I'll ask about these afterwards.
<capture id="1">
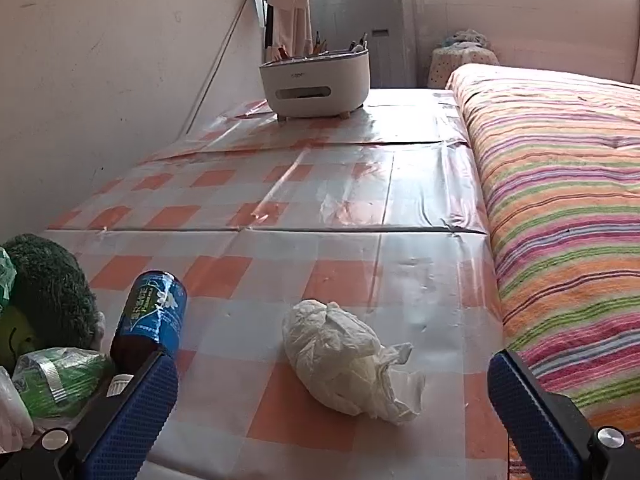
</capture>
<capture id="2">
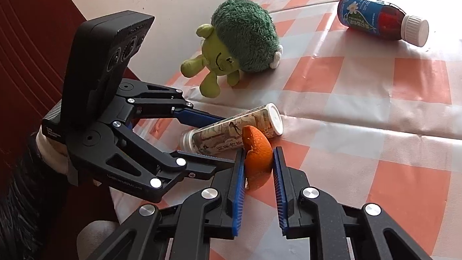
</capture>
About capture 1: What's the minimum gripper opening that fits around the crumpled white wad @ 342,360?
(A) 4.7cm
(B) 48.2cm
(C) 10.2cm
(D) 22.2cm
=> A
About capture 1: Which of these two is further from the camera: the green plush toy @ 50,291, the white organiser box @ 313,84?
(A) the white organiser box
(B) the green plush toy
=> A
